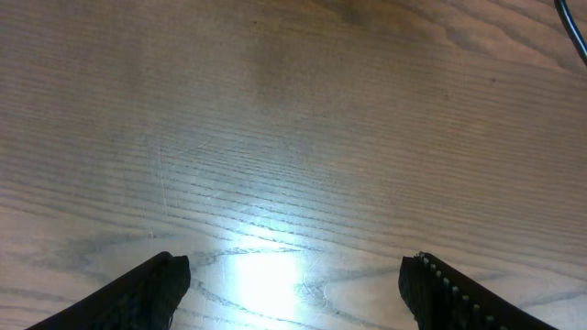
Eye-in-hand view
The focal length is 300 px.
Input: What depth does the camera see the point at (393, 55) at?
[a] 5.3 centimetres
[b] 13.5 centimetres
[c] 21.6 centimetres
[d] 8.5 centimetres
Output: c
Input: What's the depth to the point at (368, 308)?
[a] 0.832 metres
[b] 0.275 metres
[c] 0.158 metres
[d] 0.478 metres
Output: b
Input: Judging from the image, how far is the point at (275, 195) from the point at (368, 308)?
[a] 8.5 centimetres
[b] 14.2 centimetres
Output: b
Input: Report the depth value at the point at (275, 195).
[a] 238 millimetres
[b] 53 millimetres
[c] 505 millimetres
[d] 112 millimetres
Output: a
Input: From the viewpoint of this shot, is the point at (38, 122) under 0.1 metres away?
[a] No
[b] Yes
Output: a
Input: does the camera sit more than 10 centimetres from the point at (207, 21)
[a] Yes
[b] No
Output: a
